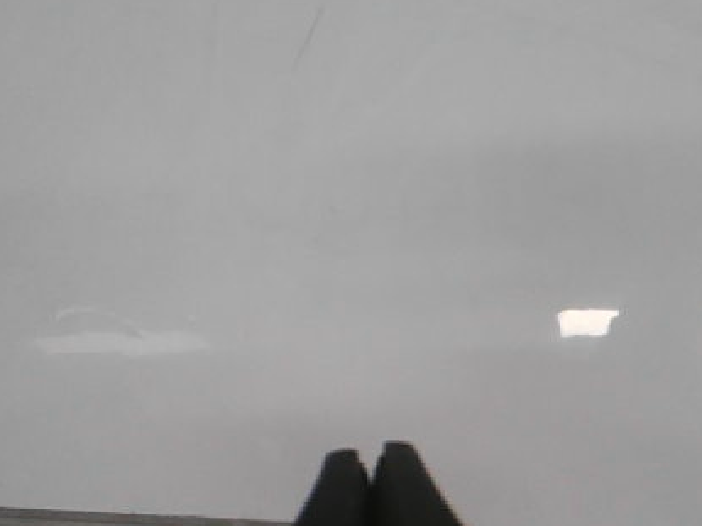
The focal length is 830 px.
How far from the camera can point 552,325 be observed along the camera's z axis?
0.204 meters

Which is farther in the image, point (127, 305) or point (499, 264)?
point (127, 305)

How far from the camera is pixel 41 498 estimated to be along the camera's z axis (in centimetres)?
24.8

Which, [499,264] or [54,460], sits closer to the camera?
[499,264]

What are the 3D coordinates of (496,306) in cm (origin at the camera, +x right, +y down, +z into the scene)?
(3.7, 1.1, 20.8)

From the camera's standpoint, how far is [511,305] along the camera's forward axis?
207mm

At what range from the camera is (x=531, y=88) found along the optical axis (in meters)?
0.206

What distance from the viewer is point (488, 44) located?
0.685 feet

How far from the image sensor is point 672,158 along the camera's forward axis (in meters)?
0.196

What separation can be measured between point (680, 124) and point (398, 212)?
0.235 feet

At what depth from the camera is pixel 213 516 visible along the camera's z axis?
9.21 inches

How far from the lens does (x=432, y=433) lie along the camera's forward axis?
21.4cm

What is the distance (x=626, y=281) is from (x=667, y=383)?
0.026 metres

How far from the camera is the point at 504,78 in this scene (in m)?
0.208

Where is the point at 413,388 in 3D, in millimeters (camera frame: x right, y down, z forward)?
(16, 33, 215)

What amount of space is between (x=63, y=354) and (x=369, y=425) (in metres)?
0.095

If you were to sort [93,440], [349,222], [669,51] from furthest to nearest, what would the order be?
[93,440] > [349,222] > [669,51]

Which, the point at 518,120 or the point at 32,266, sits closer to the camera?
the point at 518,120

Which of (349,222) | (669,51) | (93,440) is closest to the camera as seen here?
(669,51)

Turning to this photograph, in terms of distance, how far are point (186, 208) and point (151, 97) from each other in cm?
3.3

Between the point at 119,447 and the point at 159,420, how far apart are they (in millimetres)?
16

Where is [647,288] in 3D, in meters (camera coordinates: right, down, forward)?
(0.071, 0.006, 0.198)
